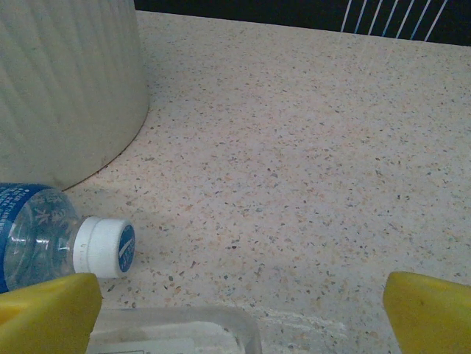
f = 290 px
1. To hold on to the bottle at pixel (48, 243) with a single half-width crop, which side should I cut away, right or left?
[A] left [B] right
B
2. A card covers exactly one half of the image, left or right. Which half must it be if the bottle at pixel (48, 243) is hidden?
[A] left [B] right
A
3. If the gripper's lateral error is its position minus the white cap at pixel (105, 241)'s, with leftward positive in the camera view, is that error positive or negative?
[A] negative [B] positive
A
